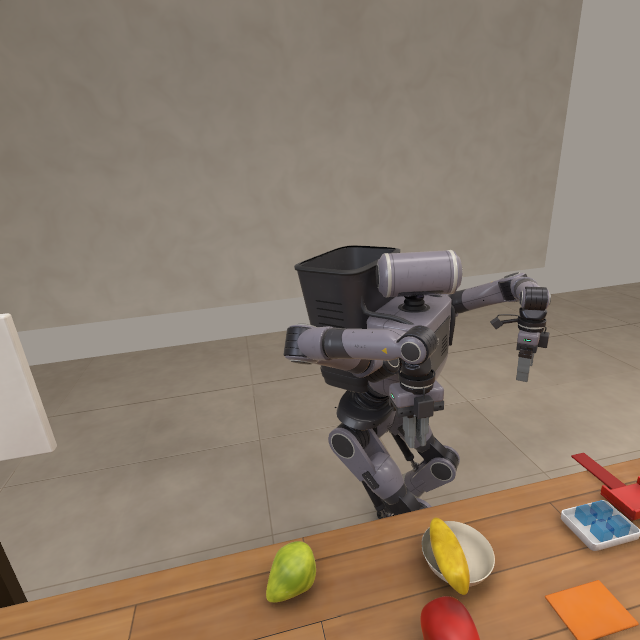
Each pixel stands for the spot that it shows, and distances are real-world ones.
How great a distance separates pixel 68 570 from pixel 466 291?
198.5 centimetres

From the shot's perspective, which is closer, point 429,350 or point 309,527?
point 429,350

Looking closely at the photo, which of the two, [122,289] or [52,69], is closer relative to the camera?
[52,69]

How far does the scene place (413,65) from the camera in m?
4.48

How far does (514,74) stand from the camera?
4759 millimetres

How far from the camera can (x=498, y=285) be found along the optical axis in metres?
1.35

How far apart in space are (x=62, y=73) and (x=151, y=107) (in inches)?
31.74

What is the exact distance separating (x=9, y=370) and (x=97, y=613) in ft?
1.76

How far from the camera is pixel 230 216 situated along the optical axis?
15.078ft

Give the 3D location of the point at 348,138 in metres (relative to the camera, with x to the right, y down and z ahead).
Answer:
(0.325, -2.072, 4.592)

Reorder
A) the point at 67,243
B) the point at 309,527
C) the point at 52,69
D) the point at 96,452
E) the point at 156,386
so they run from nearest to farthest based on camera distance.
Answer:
the point at 309,527, the point at 96,452, the point at 156,386, the point at 52,69, the point at 67,243

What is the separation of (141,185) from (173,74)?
3.749ft

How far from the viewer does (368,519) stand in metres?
1.86

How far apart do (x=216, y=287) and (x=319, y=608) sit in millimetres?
4317

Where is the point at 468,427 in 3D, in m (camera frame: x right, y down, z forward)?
(0.905, 0.655, 2.451)

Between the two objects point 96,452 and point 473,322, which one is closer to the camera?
point 96,452

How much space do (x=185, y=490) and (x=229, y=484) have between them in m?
0.23

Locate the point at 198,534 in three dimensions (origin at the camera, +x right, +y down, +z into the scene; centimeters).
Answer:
(-55.5, 98.0, 183.7)

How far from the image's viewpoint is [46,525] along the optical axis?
1936mm

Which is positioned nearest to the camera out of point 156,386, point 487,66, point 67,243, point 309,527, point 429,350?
point 429,350

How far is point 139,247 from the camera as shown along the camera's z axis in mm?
4495

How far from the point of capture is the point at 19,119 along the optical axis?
12.707 ft

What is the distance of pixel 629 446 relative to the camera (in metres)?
2.21
